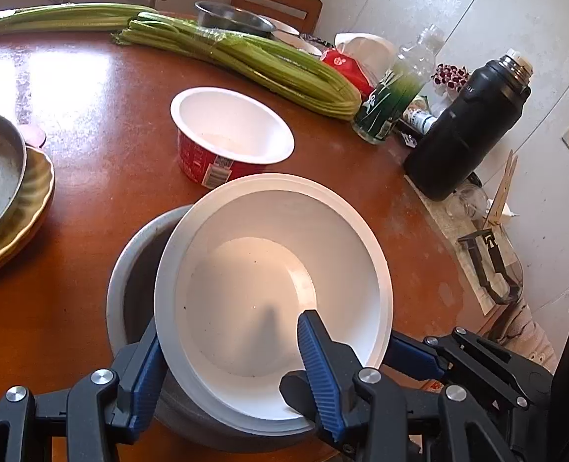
[INFO] closer one (the spot at column 162, row 192, the spot at column 103, row 233): spot at column 103, row 233
[INFO] the spot at column 77, row 225 z distance from camera (cm): 17.4
[INFO] the spot at column 40, row 172 depth from viewpoint (cm): 14.7
[INFO] the spot at column 413, row 324 camera distance (cm): 27.4
[INFO] the spot at column 468, row 94 distance from lens (cm): 36.3
[INFO] the spot at column 93, row 386 depth (from camera) (cm): 6.3
